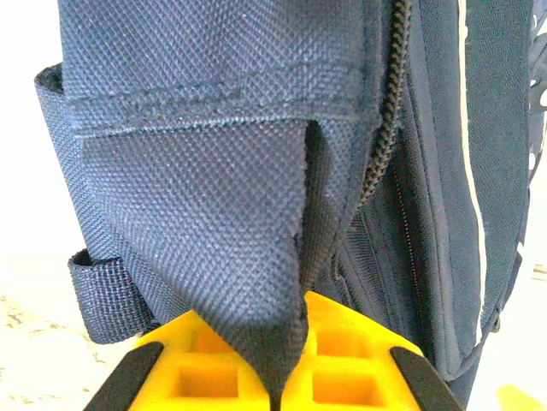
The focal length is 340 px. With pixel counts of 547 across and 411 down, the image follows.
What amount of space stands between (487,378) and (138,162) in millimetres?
720

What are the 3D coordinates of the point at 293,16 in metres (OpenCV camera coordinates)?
(0.003, -0.029, 0.052)

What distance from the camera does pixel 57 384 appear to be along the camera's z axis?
0.12 metres

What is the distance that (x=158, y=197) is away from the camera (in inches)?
2.25

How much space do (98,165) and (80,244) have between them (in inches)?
2.83

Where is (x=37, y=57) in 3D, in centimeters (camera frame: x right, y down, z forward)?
(-7.4, -4.6, 10.5)

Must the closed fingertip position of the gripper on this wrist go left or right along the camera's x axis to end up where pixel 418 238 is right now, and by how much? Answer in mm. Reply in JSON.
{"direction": "right", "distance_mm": 58}

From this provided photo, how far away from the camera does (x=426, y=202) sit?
12.6 centimetres

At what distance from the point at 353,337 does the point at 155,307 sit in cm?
5.4

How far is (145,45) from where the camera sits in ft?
0.19

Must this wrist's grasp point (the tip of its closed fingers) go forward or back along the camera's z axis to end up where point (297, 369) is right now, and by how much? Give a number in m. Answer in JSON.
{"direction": "back", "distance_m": 0.039}

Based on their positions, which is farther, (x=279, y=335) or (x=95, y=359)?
(x=95, y=359)

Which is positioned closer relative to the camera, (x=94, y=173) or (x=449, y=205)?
(x=94, y=173)

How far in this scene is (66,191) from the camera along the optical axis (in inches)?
4.48

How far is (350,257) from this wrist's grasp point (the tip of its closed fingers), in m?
0.04

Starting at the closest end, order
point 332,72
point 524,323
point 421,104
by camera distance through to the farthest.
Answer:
point 332,72, point 421,104, point 524,323

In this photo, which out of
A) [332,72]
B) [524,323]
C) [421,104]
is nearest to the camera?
[332,72]

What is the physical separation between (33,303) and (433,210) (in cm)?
14.6

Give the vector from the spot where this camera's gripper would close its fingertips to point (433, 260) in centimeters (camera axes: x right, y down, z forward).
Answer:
(6.6, -0.6, 4.2)

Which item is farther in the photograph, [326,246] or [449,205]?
[449,205]

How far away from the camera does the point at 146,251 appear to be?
0.06 metres

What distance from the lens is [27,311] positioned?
11.0cm

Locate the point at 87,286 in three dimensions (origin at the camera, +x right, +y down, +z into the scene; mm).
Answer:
(-53, 24, 95)

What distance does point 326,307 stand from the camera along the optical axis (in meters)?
0.08

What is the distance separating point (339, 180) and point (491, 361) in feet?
2.29

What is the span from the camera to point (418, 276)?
144 mm
